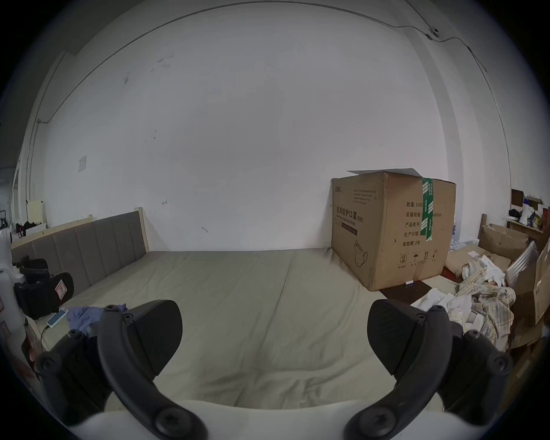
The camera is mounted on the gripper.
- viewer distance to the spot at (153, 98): 95.7 centimeters
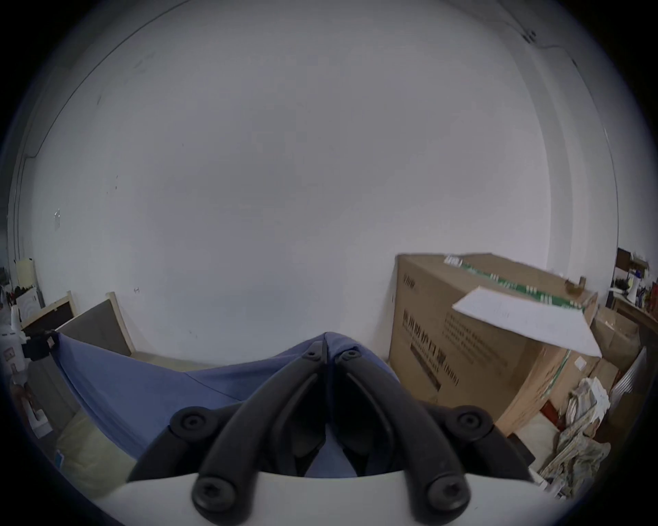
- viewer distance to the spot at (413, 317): 61.9 centimeters
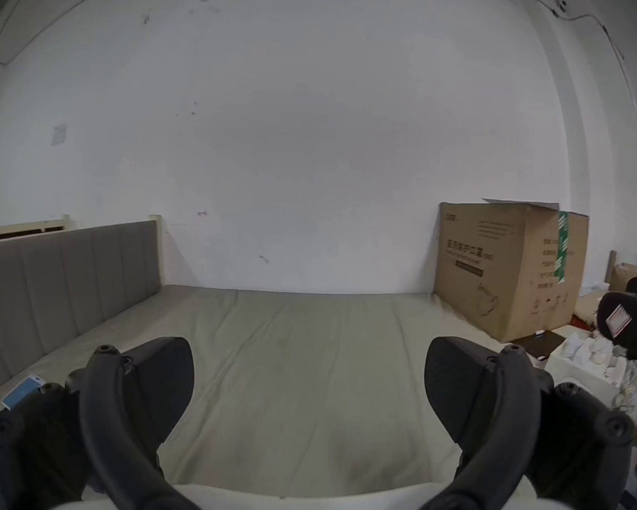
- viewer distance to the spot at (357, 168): 112.3 centimeters
